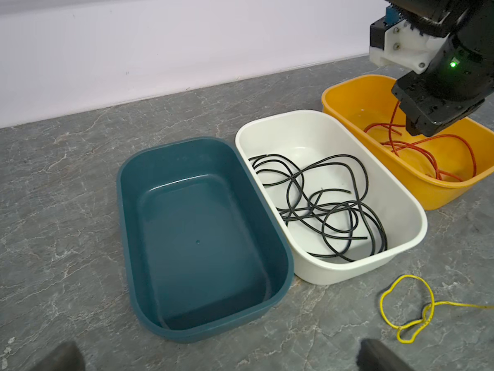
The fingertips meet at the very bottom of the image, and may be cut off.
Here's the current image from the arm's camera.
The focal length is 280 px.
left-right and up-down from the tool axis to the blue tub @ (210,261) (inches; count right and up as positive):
-0.1, -5.3
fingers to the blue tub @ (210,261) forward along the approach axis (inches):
8.7
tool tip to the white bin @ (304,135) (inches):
16.7
